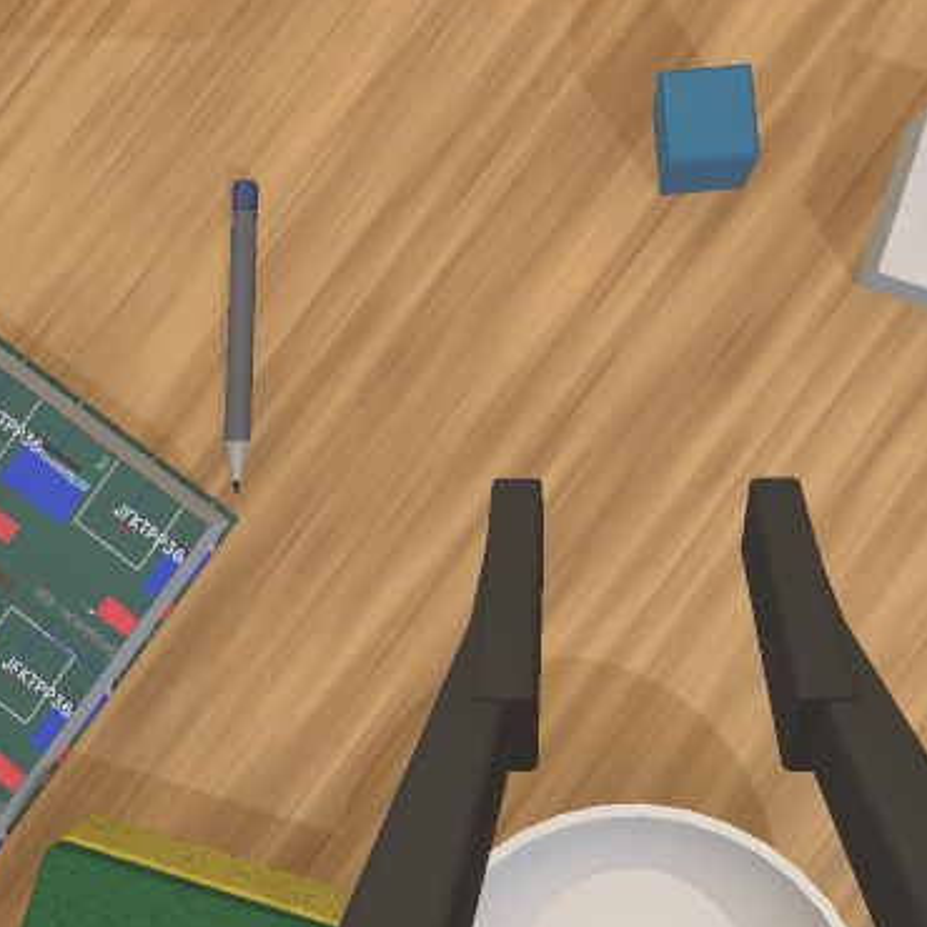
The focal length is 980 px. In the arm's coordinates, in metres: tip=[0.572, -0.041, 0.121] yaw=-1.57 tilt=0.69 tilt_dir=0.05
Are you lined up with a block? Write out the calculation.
Block: pixel (705, 129)
Where the gripper would land, going straight down: (629, 464)
Error right in the image ≈ 0.020 m
Error up in the image ≈ 0.087 m
Image right, in the arm's axes = (cos(yaw), sin(yaw)) = (cos(-1.57), sin(-1.57)) = (0.001, -1.000)
Image up, in the arm's axes = (-sin(yaw), cos(yaw)) = (1.000, 0.001)
Move = error right · image right + error up · image up = 0.020 · (0.001, -1.000) + 0.087 · (1.000, 0.001) = (0.087, -0.020) m
Goal = tip + move = (0.572, -0.041) + (0.087, -0.020) = (0.659, -0.061) m
Distance to move = √(0.087² + (-0.020)²) = 0.089 m
Lined up (within 0.02 m)? 0.089 ≥ 0.02, so no
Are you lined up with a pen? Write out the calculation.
Pen: pixel (241, 324)
Where the gripper would land, going straight down: (629, 464)
Error right in the image ≈ -0.113 m
Error up in the image ≈ 0.041 m
Image right, in the arm's axes = (cos(yaw), sin(yaw)) = (cos(-1.57), sin(-1.57)) = (0.001, -1.000)
Image up, in the arm's axes = (-sin(yaw), cos(yaw)) = (1.000, 0.001)
Move = error right · image right + error up · image up = -0.113 · (0.001, -1.000) + 0.041 · (1.000, 0.001) = (0.041, 0.113) m
Goal = tip + move = (0.572, -0.041) + (0.041, 0.113) = (0.613, 0.072) m
Distance to move = √(0.041² + 0.113²) = 0.120 m
Lined up (within 0.02 m)? 0.120 ≥ 0.02, so no
